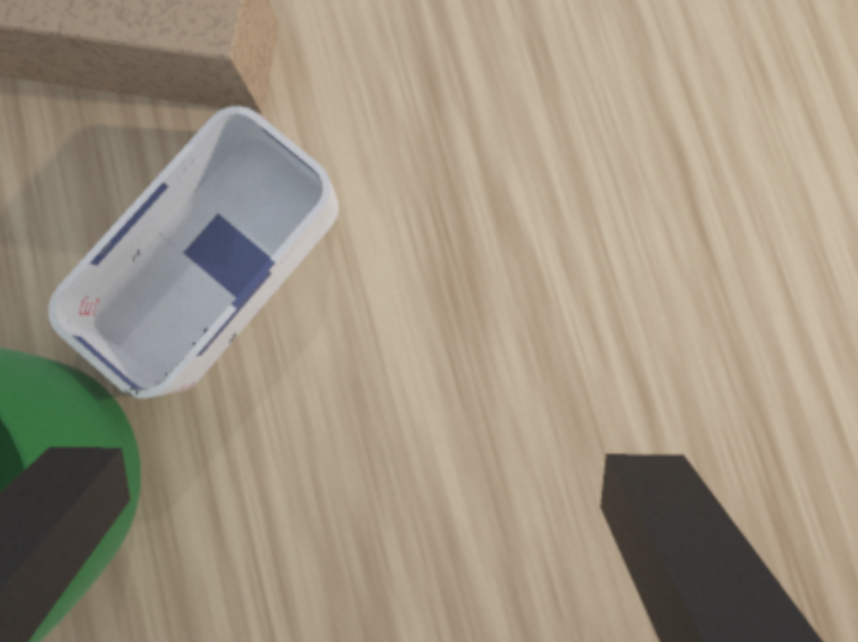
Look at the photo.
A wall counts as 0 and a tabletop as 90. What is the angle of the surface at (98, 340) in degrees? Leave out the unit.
1
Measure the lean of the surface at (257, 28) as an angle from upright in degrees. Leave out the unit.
0
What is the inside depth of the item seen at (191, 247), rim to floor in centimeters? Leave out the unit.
2.3
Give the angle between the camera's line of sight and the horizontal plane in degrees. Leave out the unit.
86
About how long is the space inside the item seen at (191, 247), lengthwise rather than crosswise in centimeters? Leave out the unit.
8.8
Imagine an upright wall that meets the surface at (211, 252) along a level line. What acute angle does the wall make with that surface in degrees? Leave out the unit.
90
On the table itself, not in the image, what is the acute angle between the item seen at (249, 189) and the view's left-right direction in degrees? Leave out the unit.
51
